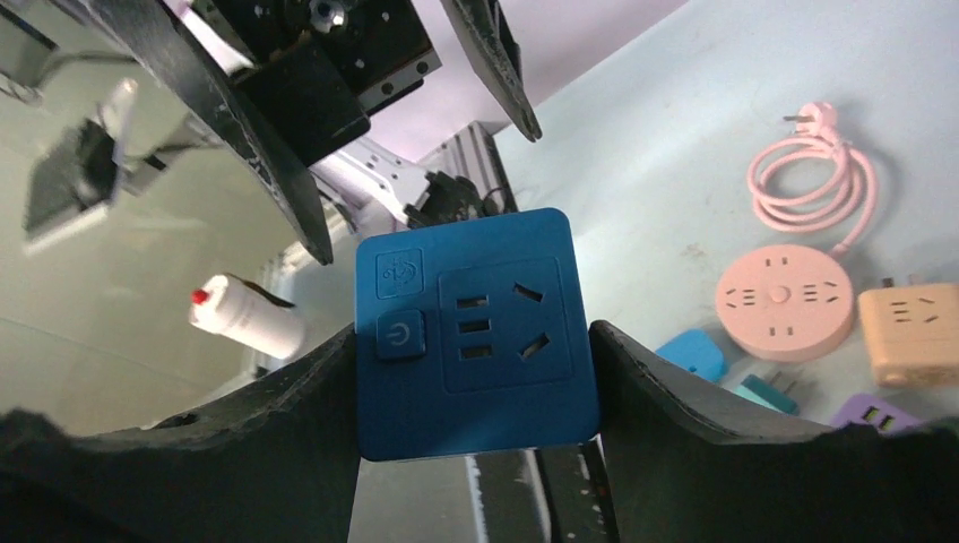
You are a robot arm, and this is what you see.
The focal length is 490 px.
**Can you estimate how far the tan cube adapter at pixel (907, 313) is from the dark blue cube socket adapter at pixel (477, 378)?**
Approx. 36.0 cm.

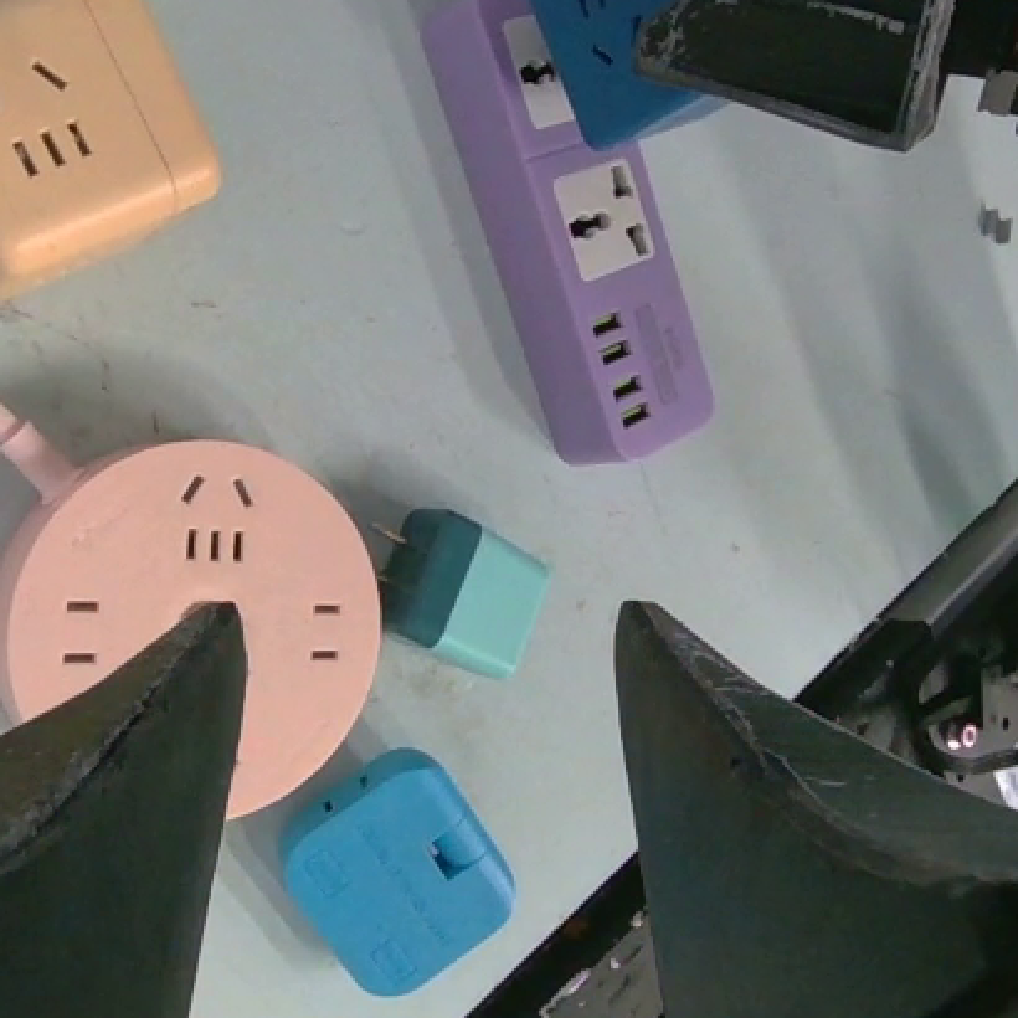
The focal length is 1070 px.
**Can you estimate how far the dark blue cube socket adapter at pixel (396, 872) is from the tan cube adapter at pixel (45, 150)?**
Approx. 21.4 cm.

